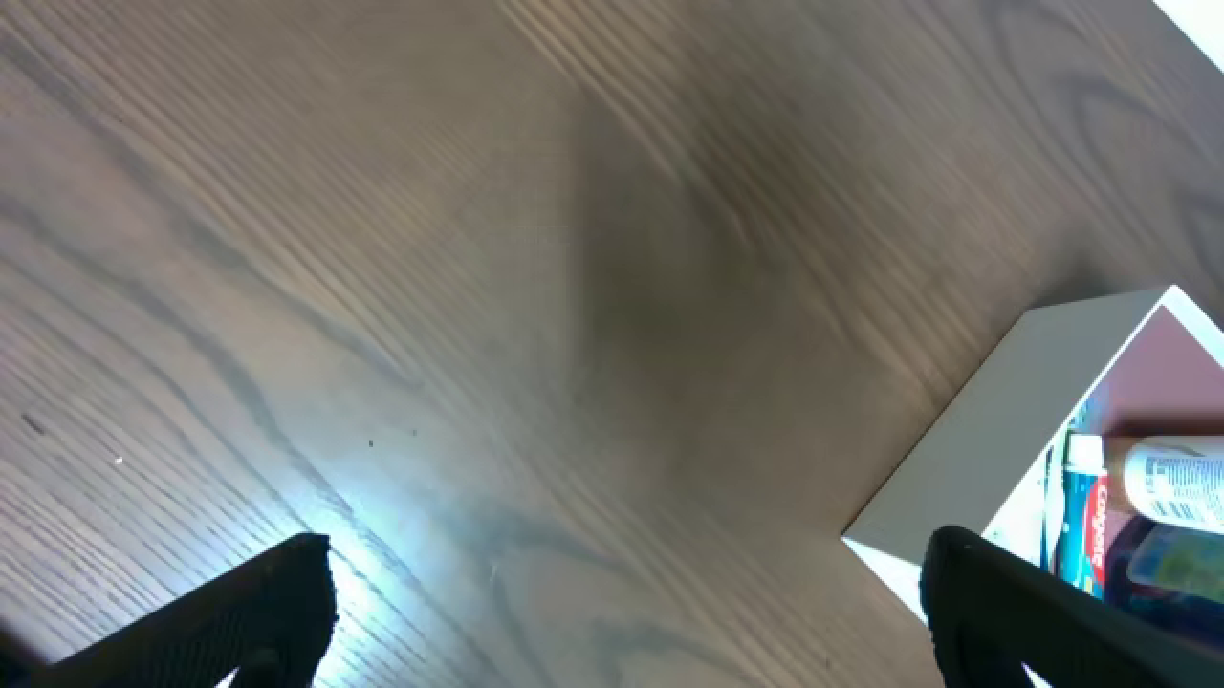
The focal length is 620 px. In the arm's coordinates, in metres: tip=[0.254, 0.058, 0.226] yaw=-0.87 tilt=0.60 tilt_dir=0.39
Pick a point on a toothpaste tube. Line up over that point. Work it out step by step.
Toothpaste tube: at (1081, 541)
Spot straight below the gripper: (522, 458)
Error right in the picture ≈ 0.326 m
Error up in the picture ≈ -0.050 m
Picture right, in the arm's axes = (cos(yaw), sin(yaw)) = (cos(-0.87), sin(-0.87)) = (0.645, -0.764)
Picture up, in the arm's axes = (-sin(yaw), cos(yaw)) = (0.764, 0.645)
Move = error right × picture right + error up × picture up = 0.326 × (0.645, -0.764) + (-0.050) × (0.764, 0.645) = (0.172, -0.281) m
New position = tip + move = (0.254, 0.058) + (0.172, -0.281) = (0.426, -0.223) m
Distance to move = √(0.172² + (-0.281)²) = 0.329 m
Already lined up (within 0.02 m)? 0.329 ≥ 0.02, so no
